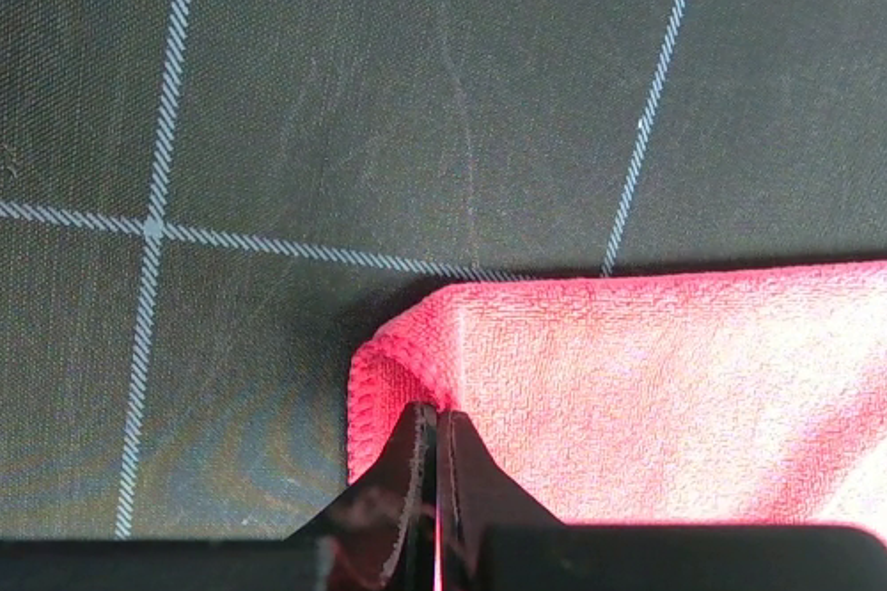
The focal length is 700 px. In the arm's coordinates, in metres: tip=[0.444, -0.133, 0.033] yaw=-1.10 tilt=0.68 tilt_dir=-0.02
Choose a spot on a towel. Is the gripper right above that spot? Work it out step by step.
Towel: at (815, 394)
Spot straight below the gripper: (412, 396)
Offset right in the picture ≈ 0.126 m
Offset up in the picture ≈ -0.016 m
Picture right, in the arm's axes = (cos(yaw), sin(yaw)) = (cos(-1.10), sin(-1.10)) = (0.454, -0.891)
Picture up, in the arm's axes = (-sin(yaw), cos(yaw)) = (0.891, 0.454)
Move = offset right × picture right + offset up × picture up = 0.126 × (0.454, -0.891) + (-0.016) × (0.891, 0.454) = (0.043, -0.120) m
New position = tip + move = (0.444, -0.133) + (0.043, -0.120) = (0.487, -0.253) m
Length of the move = √(0.043² + (-0.120)²) = 0.127 m
Lined up (within 0.02 m)? 0.127 ≥ 0.02, so no
